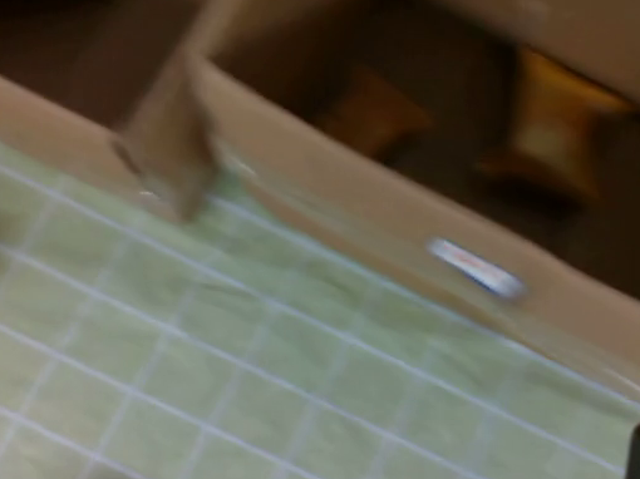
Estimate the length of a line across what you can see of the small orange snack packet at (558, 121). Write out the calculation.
Real span ≈ 7.2 cm
Edge pixels: (536, 185), (575, 75)
Apparent span = sqrt((575 - 536)^2 + (185 - 75)^2) = 117 px
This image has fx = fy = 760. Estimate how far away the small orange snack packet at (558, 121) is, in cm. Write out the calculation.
Distance from the camera = focal length * real span / apparent span = 760 * 7.2 / 117 = 46.8 cm
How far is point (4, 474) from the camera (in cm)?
42.4
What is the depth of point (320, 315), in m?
0.457
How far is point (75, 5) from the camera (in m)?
0.457
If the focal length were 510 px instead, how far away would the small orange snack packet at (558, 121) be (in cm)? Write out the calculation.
Distance from the camera = focal length * real span / apparent span = 510 * 7.2 / 117 = 31.4 cm
